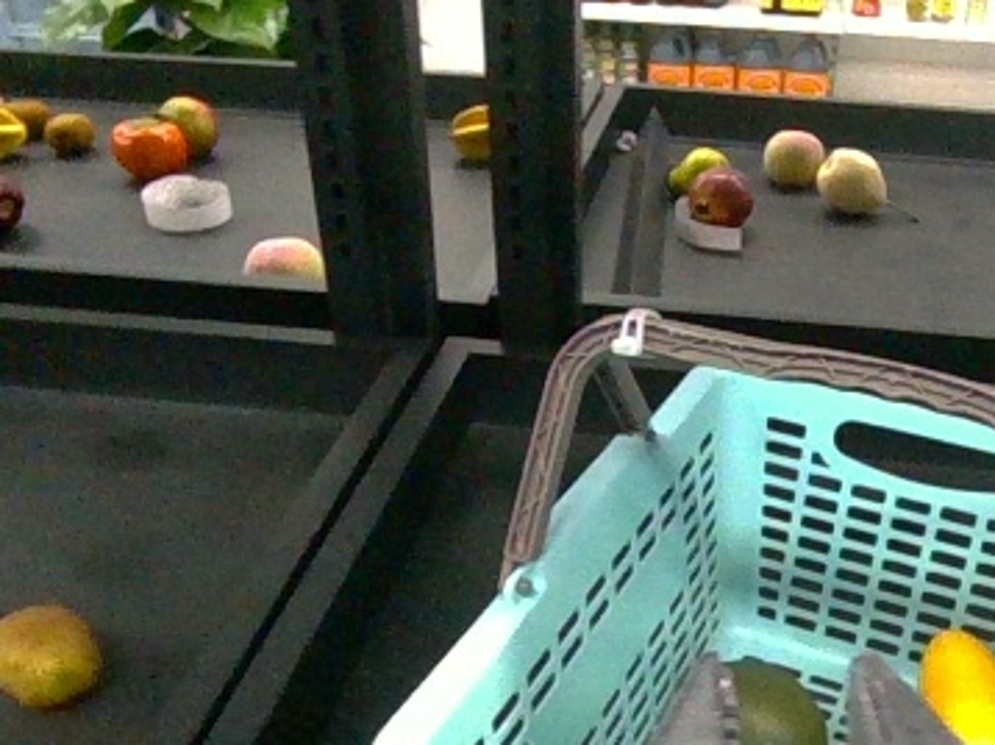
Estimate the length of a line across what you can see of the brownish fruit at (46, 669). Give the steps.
True size ≈ 6.7 cm
Endpoints: (25, 607), (59, 707)
Size in pixels = √((59 - 25)² + (707 - 607)²) = 106 px
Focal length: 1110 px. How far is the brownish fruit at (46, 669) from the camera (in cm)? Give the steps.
Distance from the camera = focal length · true size / size in pixels = 1110 · 6.7 / 106 = 70.2 cm
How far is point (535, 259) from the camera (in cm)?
92.2
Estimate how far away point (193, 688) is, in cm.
61.6
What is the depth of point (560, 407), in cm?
47.6
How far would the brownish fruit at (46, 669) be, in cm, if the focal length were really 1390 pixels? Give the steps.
Distance from the camera = focal length · true size / size in pixels = 1390 · 6.7 / 106 = 87.9 cm
